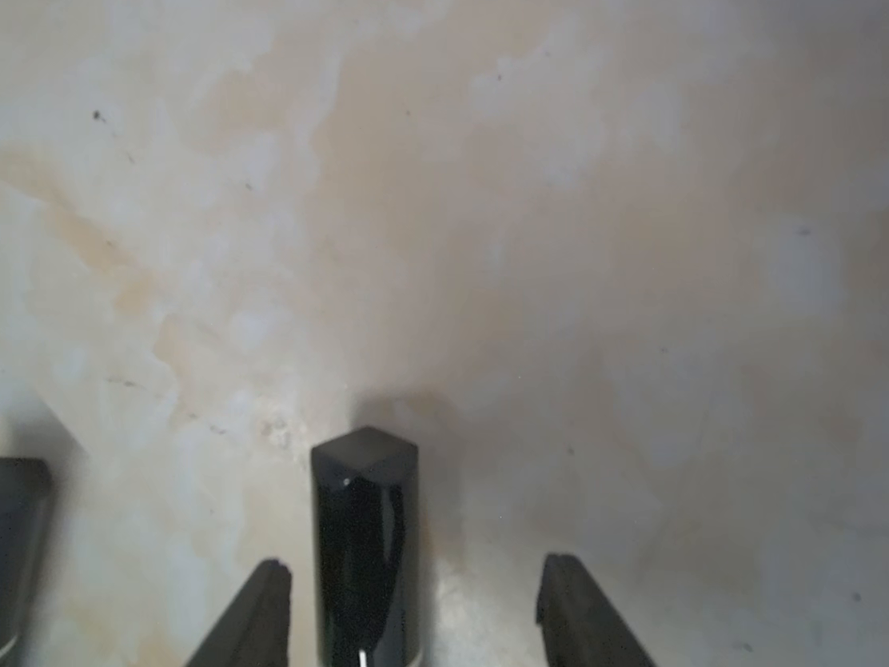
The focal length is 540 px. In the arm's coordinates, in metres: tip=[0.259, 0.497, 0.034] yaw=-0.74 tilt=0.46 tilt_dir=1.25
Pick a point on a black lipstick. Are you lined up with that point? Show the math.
Black lipstick: at (366, 565)
Where the gripper would land: (419, 561)
Gap right in the picture ~ -0.008 m
Gap up in the picture ~ 0.002 m
Picture right, in the arm's axes = (cos(yaw), sin(yaw)) = (cos(-0.74), sin(-0.74)) = (0.738, -0.674)
Picture up, in the arm's axes = (-sin(yaw), cos(yaw)) = (0.674, 0.738)
Move = gap right * picture right + gap up * picture up = -0.008 * (0.738, -0.674) + 0.002 * (0.674, 0.738) = (-0.005, 0.007) m
New position = tip + move = (0.259, 0.497) + (-0.005, 0.007) = (0.254, 0.504) m
Length of the move = sqrt((-0.005)**2 + 0.007**2) = 0.009 m
Lined up (within 0.02 m)? 0.009 < 0.02, so yes
